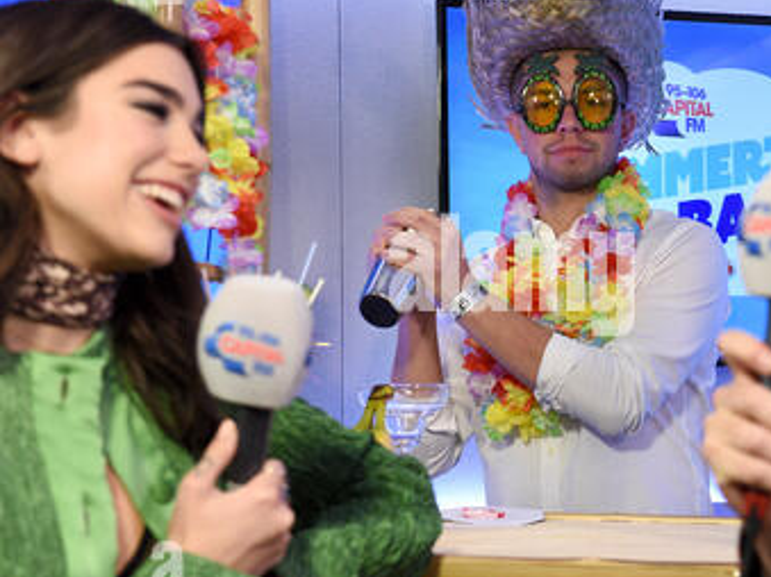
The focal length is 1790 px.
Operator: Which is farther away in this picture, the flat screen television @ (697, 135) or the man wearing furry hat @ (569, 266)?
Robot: The flat screen television
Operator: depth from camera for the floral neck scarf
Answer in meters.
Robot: 2.50 meters
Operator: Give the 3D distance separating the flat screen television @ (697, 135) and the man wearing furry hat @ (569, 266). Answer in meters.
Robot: 0.81 meters
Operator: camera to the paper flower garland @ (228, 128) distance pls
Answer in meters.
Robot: 2.31 meters
